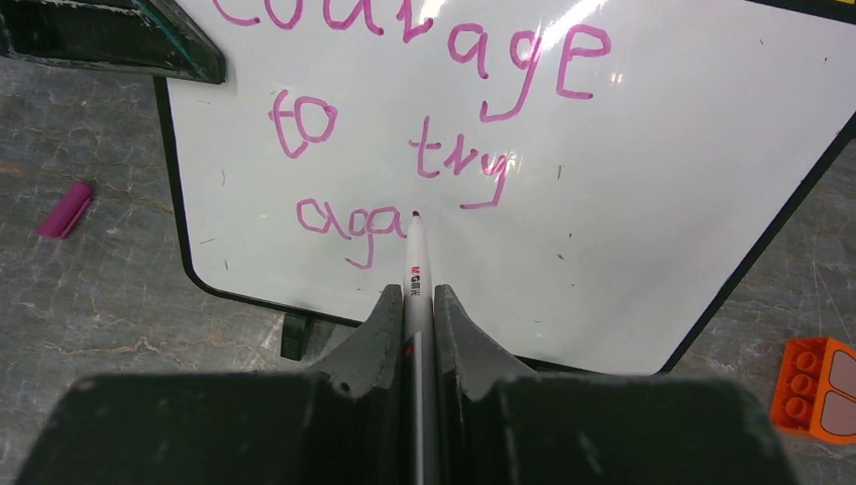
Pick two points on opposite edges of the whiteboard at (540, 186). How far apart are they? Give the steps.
Physical span ~ 29.6 cm
Edge pixels: (179, 186), (796, 186)
Apparent span = 796 - 179 = 617 px
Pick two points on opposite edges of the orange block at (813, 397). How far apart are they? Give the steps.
Physical span ~ 6.5 cm
Edge pixels: (813, 338), (813, 437)
Apparent span = 437 - 338 = 99 px
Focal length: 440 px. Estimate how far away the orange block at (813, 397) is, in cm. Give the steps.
Depth = focal length * physical span / apparent span = 440 * 6.5 / 99 = 28.9 cm
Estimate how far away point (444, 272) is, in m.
0.24
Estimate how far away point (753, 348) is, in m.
0.30
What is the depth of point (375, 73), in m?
0.19
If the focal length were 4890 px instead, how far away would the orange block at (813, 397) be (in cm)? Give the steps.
Depth = focal length * physical span / apparent span = 4890 * 6.5 / 99 = 321.1 cm
